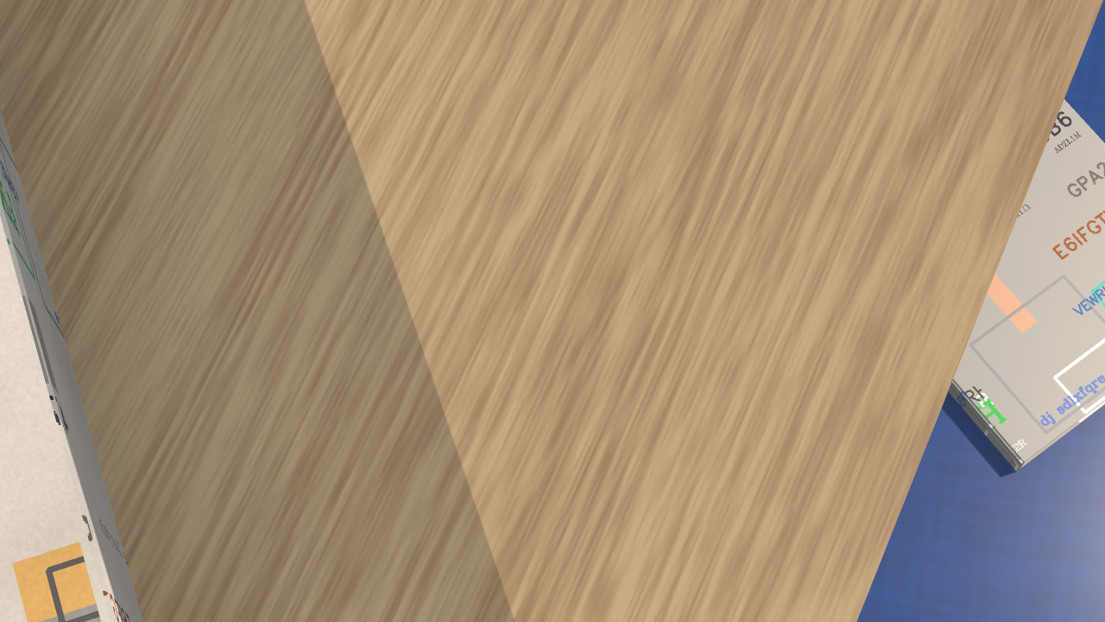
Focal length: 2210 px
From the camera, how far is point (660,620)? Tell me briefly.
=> The camera is 409 millimeters from point (660,620).
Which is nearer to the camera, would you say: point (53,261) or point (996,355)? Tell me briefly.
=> Point (53,261) is nearer the lens.
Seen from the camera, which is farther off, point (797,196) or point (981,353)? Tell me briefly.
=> point (981,353)
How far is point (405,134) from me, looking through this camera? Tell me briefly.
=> Depth: 444 millimeters.
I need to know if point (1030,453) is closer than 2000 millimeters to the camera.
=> Yes
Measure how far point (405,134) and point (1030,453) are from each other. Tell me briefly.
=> Around 540 millimeters, point to point.
